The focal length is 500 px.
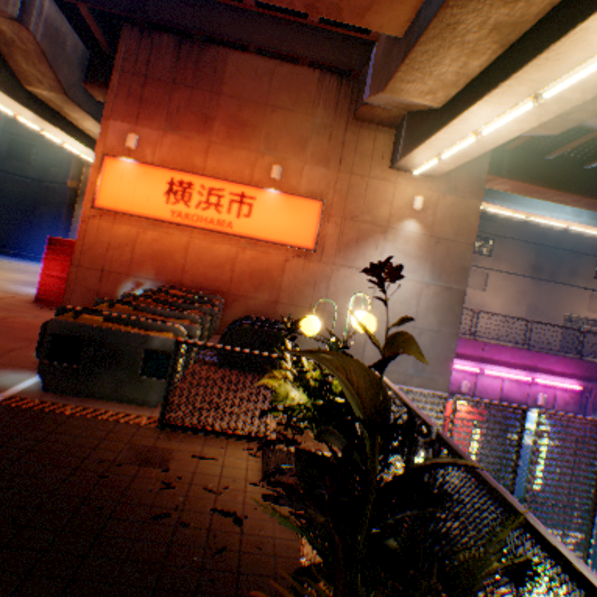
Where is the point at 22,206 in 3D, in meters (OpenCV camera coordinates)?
(-21.66, -7.49, 40.45)

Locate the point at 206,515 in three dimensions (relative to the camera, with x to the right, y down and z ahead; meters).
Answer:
(-0.85, 2.01, 5.03)

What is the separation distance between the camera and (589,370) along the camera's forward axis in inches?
832

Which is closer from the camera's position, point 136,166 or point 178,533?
point 178,533

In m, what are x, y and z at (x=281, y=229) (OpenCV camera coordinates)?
(-0.50, -2.19, 15.42)

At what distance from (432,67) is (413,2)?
1249 mm

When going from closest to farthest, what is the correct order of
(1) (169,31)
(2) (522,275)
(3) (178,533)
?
(3) (178,533), (1) (169,31), (2) (522,275)

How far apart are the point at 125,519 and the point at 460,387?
1811cm

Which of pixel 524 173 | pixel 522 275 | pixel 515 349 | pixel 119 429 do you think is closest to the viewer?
pixel 119 429

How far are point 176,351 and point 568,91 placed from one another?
7.38 meters

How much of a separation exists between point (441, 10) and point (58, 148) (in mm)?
39889

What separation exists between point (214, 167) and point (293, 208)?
2.76 metres

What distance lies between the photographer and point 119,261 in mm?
15375

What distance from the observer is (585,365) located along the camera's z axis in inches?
831

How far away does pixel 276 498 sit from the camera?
205 centimetres

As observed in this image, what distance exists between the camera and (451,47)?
27.1 feet

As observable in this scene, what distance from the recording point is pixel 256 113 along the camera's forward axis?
50.1 ft

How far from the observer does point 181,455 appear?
6.29 metres

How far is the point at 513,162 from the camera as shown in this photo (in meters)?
19.5

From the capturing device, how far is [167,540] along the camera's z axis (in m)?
4.52

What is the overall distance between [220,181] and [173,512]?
461 inches

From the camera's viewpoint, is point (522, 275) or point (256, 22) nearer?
point (256, 22)

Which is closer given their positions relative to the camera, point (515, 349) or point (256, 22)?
point (256, 22)
